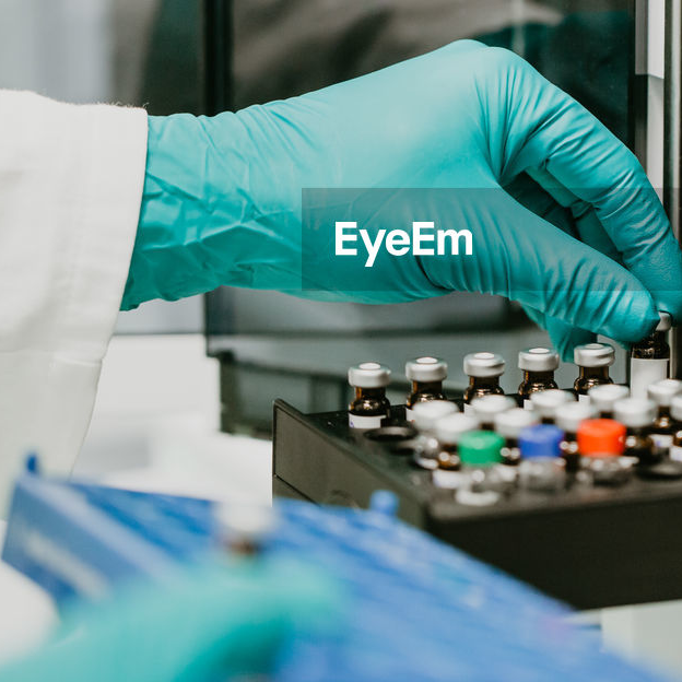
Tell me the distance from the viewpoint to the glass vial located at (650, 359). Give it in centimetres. Estimated at 63 cm.
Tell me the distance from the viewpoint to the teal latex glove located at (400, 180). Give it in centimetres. Estimated at 66 cm.
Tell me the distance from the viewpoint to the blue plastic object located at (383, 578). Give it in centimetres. Estimated at 43 cm.
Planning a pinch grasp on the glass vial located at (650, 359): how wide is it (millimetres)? It's about 13 mm across.
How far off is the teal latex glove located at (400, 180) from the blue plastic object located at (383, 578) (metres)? Best guess: 0.24 m.
